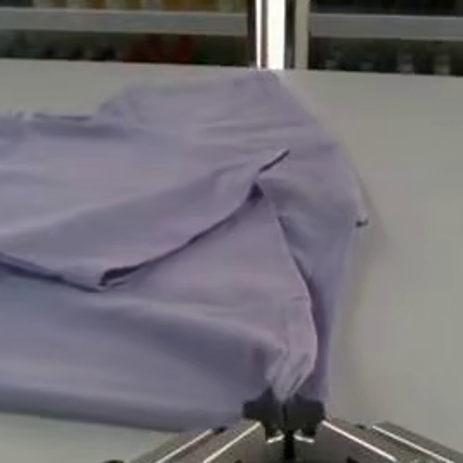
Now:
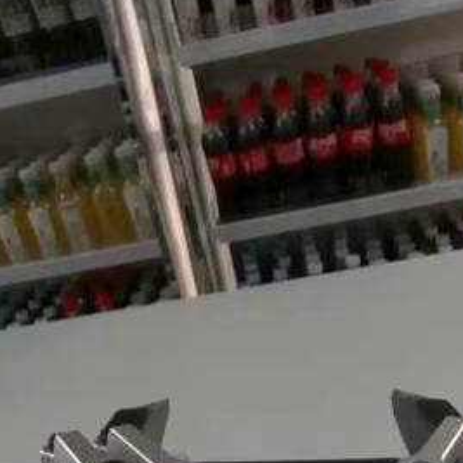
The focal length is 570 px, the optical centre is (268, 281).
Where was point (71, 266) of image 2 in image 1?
[138, 24]
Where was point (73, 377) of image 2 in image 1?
[165, 123]
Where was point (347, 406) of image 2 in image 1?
out of view
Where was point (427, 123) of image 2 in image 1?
out of view
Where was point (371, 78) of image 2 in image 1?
out of view
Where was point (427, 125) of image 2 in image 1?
out of view
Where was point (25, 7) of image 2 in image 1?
out of view
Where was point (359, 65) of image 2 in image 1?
out of view
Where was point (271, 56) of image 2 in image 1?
out of view
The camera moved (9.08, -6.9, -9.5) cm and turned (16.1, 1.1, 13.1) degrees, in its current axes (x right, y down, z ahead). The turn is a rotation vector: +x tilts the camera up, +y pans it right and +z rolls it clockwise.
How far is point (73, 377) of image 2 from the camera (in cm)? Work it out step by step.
Match in image 1: (165, 123)
Lens distortion: small
Corrected for the turn = (165, 123) rotated by (-16.1, -1.1, -13.1) degrees = (143, 313)
Disparity in x = 143 - 73 = 70 px
Pixels from centre = 143 - 268 = -125 px
Depth = (focal length * move right - pixels from centre * move ahead) / disparity = (570 * 9.08 - (-125) * (-9.5)) / 70 = (5175.6 - 1187.5) / 70 = 3988.1 / 70 = 57.0 cm
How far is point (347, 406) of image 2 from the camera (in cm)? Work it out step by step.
Match in image 1: out of view, so can't triangulate
Estimated depth: about 44.4 cm
